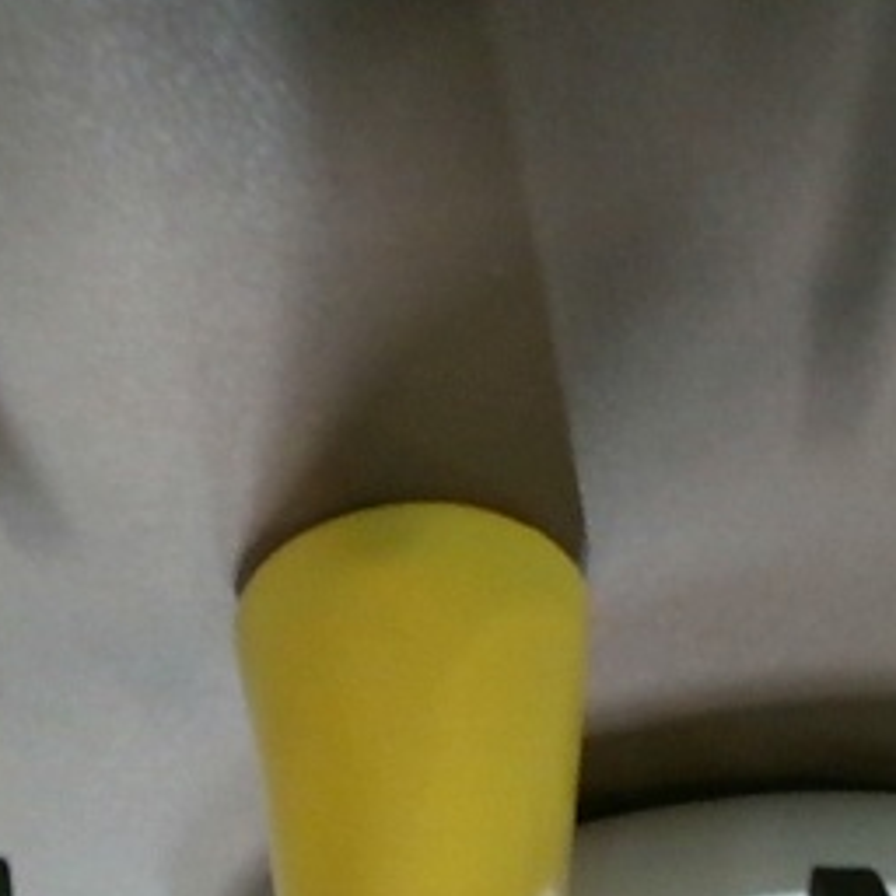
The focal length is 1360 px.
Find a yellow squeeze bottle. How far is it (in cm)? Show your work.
Location: (411, 642)
Edge pixels: (274, 871), (565, 871)
Size in the image = 565 - 274 = 291 px
True size ≈ 3.3 cm
Distance from the camera = focal length × true size / size in the image = 1360 × 3.3 / 291 = 15.4 cm
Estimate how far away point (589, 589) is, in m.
0.18
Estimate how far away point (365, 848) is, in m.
0.14
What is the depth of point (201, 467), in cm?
15.3
